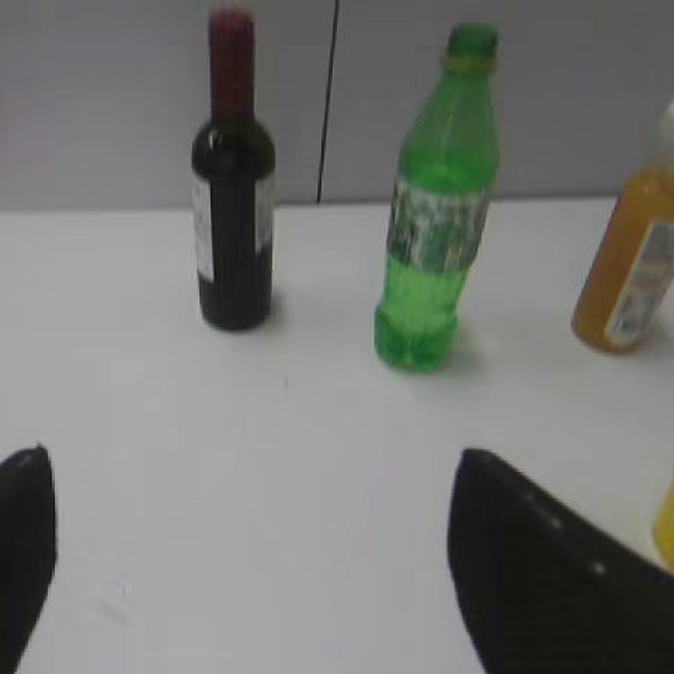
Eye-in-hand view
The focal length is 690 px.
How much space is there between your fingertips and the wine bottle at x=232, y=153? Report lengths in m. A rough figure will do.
roughly 0.36 meters
